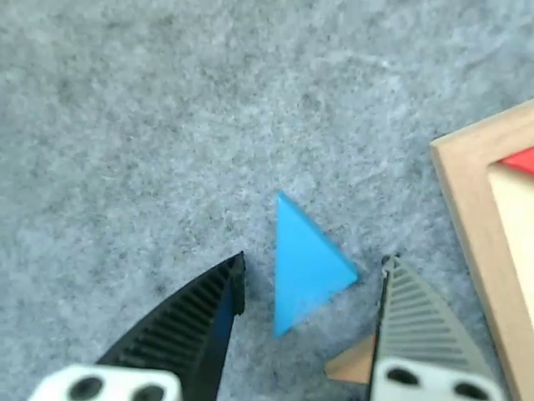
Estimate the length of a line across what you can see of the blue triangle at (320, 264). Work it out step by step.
Actual size ~ 2.5 cm
Opposite edges: (275, 264), (355, 264)
Apparent size = 355 - 275 = 80 px
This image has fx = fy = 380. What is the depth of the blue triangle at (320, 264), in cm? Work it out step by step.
Distance from the camera = focal length * actual size / apparent size = 380 * 2.5 / 80 = 11.9 cm
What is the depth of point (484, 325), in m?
0.123
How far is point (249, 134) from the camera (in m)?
0.109
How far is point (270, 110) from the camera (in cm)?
10.6
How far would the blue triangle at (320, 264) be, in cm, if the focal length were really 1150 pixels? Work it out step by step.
Distance from the camera = focal length * actual size / apparent size = 1150 * 2.5 / 80 = 35.9 cm
